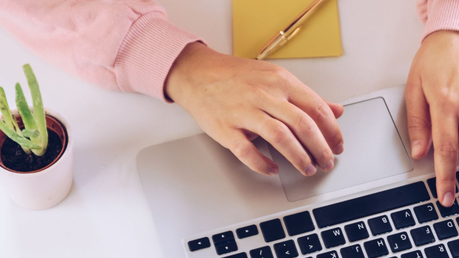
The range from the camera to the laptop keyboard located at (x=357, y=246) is 20.4in.
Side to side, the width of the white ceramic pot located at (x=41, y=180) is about 2.9in.
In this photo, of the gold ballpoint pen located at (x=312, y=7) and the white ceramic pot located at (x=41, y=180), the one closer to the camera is the white ceramic pot.
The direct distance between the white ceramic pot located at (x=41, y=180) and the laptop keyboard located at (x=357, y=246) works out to 9.0in.
